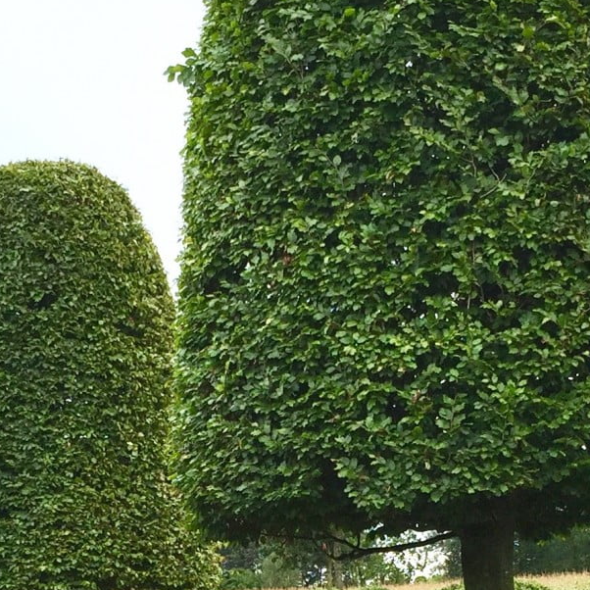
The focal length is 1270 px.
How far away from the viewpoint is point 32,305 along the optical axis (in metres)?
11.4

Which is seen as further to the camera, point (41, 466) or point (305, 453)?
point (41, 466)

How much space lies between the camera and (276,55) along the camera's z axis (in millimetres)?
7567

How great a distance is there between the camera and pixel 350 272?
277 inches

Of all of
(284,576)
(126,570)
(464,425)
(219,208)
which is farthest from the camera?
(284,576)

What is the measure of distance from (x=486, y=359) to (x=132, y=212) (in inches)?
248

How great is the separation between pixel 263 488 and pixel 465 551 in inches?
49.7

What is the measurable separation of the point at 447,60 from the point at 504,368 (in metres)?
1.73

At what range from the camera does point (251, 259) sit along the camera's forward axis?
7.60m

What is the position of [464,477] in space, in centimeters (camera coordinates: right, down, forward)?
(86, 93, 651)

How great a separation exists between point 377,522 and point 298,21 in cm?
294

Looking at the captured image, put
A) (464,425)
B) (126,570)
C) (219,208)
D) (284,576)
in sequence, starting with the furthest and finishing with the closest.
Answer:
1. (284,576)
2. (126,570)
3. (219,208)
4. (464,425)

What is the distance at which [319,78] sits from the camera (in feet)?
24.3

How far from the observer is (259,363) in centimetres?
746

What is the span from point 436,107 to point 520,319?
4.22 feet

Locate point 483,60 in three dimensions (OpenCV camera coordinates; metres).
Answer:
(1.01, -1.26, 7.00)

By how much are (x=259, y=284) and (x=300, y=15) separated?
5.17 ft

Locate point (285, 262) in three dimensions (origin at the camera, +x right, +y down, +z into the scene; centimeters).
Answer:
(-6, -19, 737)

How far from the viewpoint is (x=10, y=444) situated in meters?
11.0

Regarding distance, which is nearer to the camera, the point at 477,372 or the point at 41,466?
the point at 477,372

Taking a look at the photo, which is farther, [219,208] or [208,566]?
[208,566]

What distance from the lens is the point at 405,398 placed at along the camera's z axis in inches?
263

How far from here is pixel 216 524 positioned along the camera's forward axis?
7946mm
